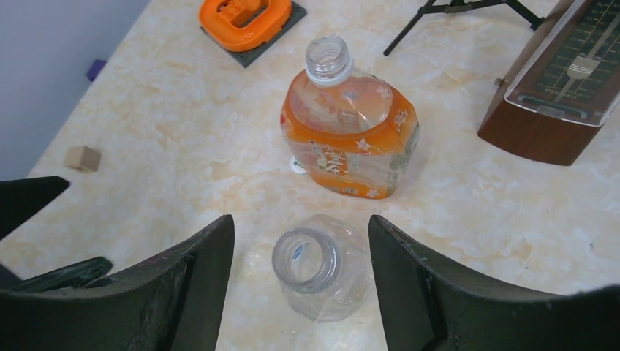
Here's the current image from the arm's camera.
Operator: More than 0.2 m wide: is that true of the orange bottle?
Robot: No
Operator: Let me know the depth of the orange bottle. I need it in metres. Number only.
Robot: 0.226
